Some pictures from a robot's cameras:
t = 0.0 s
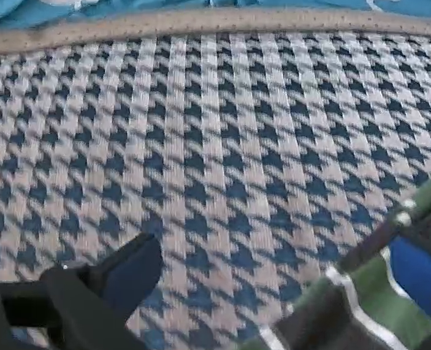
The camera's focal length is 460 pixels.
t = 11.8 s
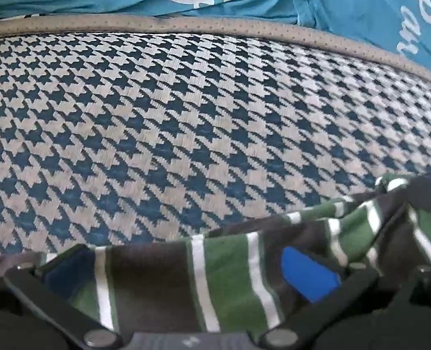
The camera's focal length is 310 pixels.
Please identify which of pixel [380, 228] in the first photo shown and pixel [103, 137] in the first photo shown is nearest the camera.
Pixel [380, 228] in the first photo shown

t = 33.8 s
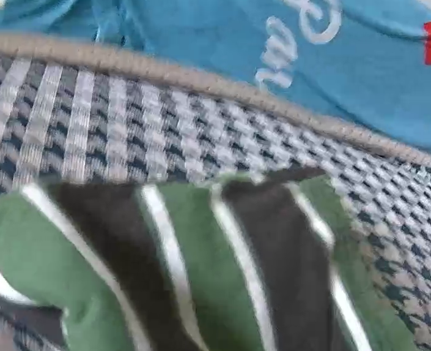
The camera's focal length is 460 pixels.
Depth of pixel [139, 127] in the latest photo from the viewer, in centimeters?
29.8 cm

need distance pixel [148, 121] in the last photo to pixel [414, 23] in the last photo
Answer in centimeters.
32.5 cm

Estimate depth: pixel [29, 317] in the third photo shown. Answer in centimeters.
14.5 cm

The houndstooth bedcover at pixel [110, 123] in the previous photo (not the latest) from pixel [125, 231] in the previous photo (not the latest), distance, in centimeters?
8.7 cm

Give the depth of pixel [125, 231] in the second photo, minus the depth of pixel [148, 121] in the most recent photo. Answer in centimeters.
-14.6 cm

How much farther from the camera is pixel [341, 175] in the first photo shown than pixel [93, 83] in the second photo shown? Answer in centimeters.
4.9 cm

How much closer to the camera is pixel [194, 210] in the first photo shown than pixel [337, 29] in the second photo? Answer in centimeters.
5.2 cm

